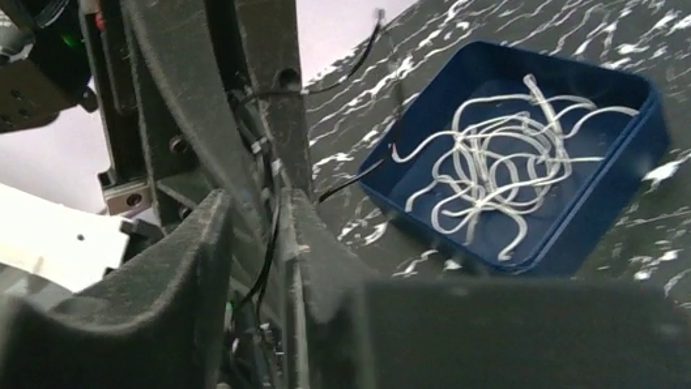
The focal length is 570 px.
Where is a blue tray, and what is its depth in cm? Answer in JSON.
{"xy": [487, 68], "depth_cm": 55.9}
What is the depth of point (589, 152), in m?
0.459
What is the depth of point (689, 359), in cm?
3.2
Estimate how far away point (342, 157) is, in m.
0.628
